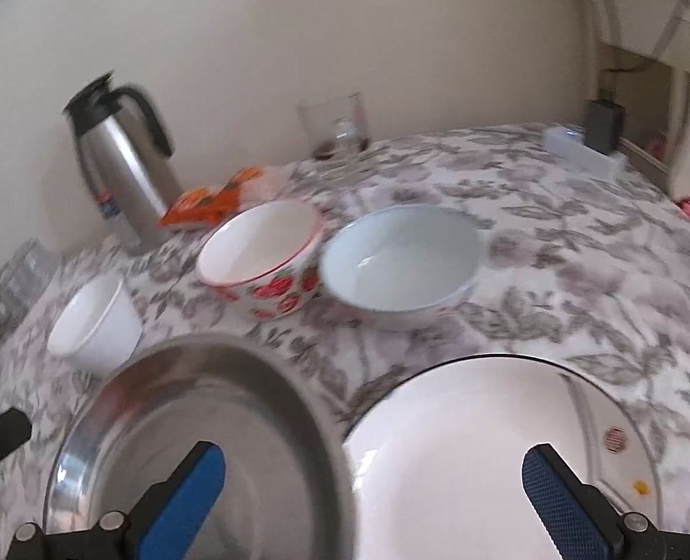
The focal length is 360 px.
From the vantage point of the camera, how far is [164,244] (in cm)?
47.7

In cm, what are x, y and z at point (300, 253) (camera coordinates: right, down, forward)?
(-3.2, -2.0, 26.0)

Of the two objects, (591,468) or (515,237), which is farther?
(515,237)

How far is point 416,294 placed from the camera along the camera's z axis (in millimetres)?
258

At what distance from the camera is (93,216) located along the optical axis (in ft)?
1.955

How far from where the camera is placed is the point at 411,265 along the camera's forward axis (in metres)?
0.273

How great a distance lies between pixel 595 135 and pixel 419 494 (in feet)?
1.439

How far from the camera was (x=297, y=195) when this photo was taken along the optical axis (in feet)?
1.498

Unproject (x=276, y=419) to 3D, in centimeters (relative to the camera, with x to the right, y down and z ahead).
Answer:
(-4.0, 7.7, 18.8)

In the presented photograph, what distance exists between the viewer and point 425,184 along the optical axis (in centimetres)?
40.1

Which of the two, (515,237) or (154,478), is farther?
(515,237)

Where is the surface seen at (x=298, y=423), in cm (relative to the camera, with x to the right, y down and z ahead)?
(-2.4, 7.1, 16.9)

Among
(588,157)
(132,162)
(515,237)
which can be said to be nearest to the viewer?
(515,237)

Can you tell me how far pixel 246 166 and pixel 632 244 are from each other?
561 millimetres

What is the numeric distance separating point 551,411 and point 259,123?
55.4 cm

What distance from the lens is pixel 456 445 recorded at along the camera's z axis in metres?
0.185

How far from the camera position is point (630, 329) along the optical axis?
20.3 cm

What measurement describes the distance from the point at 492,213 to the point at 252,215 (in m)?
0.233

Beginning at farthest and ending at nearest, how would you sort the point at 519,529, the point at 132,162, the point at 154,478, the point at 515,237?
the point at 132,162
the point at 515,237
the point at 154,478
the point at 519,529

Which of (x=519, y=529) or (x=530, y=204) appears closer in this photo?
(x=519, y=529)

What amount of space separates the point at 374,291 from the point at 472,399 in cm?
10.9

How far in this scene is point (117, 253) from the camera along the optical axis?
20.65 inches

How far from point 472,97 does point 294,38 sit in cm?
29.3
